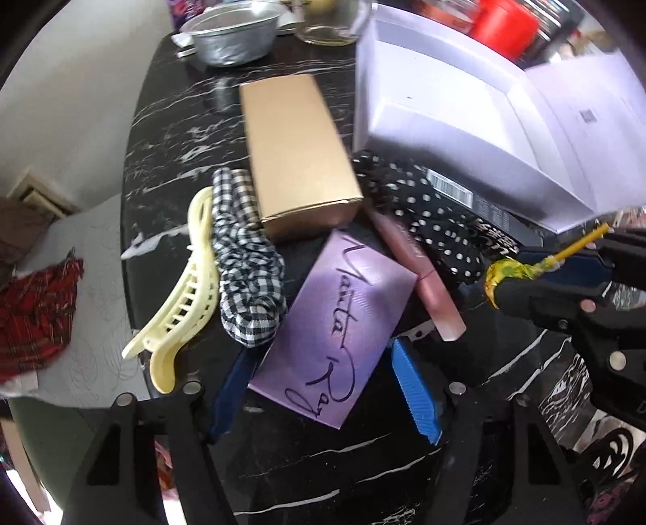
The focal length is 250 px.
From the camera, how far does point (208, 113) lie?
0.149m

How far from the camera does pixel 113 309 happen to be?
0.361 meters

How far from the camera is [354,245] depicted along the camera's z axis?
0.397ft

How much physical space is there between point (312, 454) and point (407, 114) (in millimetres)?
186

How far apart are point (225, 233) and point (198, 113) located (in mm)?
125

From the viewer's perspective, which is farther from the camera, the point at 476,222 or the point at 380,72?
the point at 476,222

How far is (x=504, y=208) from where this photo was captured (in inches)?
6.14

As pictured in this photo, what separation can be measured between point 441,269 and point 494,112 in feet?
0.744

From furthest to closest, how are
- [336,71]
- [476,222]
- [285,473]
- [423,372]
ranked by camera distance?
[336,71] > [476,222] > [285,473] > [423,372]

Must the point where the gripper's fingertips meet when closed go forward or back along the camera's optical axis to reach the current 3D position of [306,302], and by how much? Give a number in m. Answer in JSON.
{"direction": "back", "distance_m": 0.018}

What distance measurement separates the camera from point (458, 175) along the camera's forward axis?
134mm

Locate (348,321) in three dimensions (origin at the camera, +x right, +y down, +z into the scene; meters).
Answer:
(0.012, 0.022, 0.113)

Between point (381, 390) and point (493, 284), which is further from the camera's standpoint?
point (381, 390)

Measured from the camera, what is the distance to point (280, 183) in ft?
0.332

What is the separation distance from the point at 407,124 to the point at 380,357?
0.122 metres

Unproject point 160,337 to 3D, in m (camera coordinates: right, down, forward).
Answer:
(-0.077, 0.031, 0.098)

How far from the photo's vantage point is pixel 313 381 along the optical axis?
106mm

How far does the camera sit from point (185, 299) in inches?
4.18

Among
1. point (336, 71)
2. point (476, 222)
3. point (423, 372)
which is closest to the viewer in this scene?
point (423, 372)

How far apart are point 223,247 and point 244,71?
7.19 inches

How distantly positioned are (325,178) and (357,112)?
0.100m

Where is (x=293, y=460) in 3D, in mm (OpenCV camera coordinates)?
(-16, 107, 111)

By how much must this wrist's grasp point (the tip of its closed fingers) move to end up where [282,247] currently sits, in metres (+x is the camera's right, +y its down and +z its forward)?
(-0.021, -0.049, 0.003)

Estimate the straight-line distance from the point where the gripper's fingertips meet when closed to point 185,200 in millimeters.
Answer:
118

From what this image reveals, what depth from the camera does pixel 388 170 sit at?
0.106 metres

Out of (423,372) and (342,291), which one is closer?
(423,372)

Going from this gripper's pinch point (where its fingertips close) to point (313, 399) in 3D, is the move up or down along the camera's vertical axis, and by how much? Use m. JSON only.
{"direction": "down", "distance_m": 0.023}
